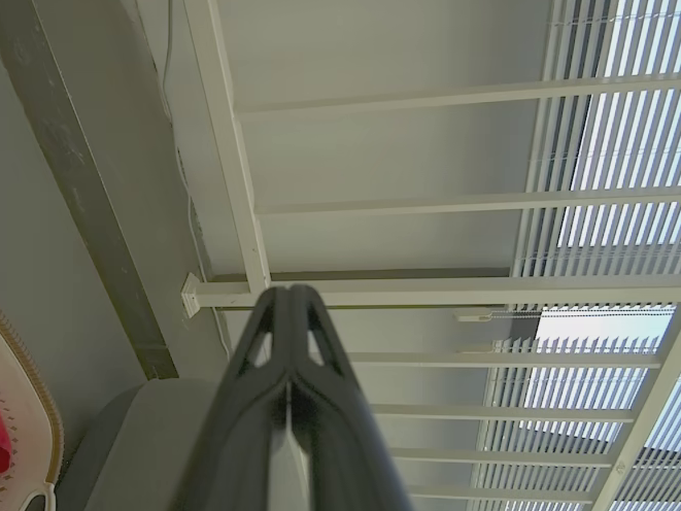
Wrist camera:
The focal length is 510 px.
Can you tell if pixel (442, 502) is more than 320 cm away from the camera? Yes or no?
No
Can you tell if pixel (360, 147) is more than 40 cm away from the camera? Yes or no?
Yes
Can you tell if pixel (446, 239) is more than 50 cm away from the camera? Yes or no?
Yes
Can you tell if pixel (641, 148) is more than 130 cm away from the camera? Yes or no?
No
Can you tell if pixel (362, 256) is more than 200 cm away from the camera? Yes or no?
No
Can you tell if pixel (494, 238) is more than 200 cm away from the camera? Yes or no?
No
